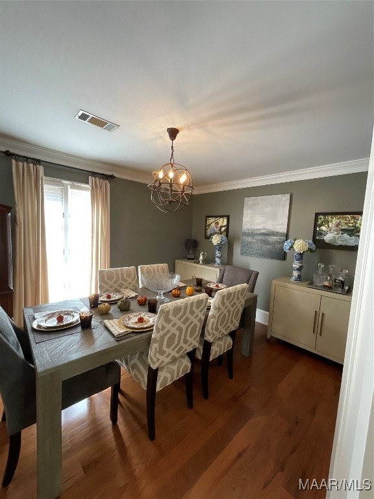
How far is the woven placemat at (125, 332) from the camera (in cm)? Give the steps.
Edge pixels: (103, 321), (151, 330)
True span ~ 34.3 cm
Span in the image = sqrt((151 - 103)**2 + (330 - 321)**2) = 49 px
Focal length ~ 200 px
Depth = focal length * true span / span in the image = 200 * 34.3 / 49 = 140.0 cm
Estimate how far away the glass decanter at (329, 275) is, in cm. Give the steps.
Edge pixels: (332, 265), (327, 288)
True span ~ 30.1 cm
Span in the image = sqrt((332 - 327)**2 + (288 - 265)**2) = 24 px
Depth = focal length * true span / span in the image = 200 * 30.1 / 24 = 250.8 cm
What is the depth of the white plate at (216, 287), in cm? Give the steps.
Edge pixels: (205, 286), (227, 287)
True span ~ 26.3 cm
Span in the image = sqrt((227 - 205)**2 + (287 - 286)**2) = 22 px
Depth = focal length * true span / span in the image = 200 * 26.3 / 22 = 239.1 cm
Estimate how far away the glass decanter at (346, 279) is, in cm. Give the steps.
Edge pixels: (345, 269), (346, 292)
True span ~ 28.0 cm
Span in the image = sqrt((346 - 345)**2 + (292 - 269)**2) = 23 px
Depth = focal length * true span / span in the image = 200 * 28.0 / 23 = 243.5 cm
